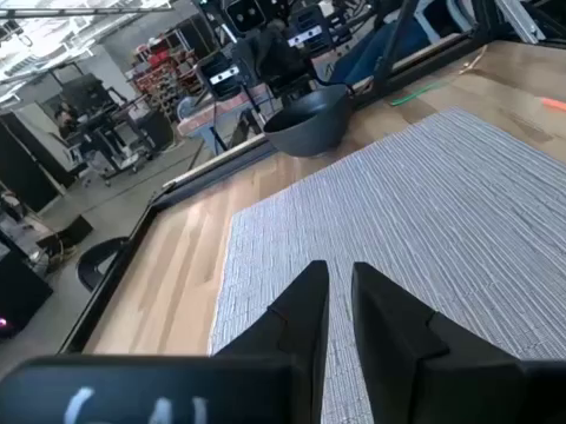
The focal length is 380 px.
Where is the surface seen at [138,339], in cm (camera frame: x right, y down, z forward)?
(-16.5, 14.7, 44.8)

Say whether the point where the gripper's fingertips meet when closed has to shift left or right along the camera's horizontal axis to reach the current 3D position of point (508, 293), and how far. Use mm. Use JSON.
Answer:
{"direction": "right", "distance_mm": 136}

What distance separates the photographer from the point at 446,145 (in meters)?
0.448

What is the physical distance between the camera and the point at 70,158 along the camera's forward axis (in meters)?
4.278

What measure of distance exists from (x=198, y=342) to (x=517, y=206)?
0.322 metres

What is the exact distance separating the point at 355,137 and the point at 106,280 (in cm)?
45.1

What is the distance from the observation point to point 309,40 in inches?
20.56

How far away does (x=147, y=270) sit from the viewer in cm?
60.0

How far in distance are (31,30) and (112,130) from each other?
4.272 feet

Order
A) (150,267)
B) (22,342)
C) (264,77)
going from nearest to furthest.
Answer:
(264,77) < (150,267) < (22,342)

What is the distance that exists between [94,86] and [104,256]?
453.1cm

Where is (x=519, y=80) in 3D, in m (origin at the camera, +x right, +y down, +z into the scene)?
(0.317, -0.176, 0.487)

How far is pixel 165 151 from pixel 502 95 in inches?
184.13

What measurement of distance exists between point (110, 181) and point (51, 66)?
1.396 metres

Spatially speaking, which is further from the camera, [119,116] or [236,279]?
[119,116]

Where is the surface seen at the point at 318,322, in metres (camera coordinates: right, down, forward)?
(0.007, 0.020, 0.070)

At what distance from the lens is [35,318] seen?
3.280m

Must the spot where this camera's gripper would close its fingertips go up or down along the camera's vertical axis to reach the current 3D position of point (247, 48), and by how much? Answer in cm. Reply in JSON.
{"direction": "up", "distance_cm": 23.4}

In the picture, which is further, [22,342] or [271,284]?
[22,342]

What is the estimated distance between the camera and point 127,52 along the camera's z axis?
4.573m

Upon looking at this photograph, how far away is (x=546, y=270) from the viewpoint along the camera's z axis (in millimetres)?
247

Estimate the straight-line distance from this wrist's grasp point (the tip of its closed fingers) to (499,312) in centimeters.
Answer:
18.8

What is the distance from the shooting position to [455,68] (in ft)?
2.088

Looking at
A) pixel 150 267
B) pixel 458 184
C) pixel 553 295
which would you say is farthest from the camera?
pixel 150 267

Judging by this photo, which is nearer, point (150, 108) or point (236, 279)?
point (236, 279)

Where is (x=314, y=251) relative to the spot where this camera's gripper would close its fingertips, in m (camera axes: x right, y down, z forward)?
(0.016, 0.022, 0.302)

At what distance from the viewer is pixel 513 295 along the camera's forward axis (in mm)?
246
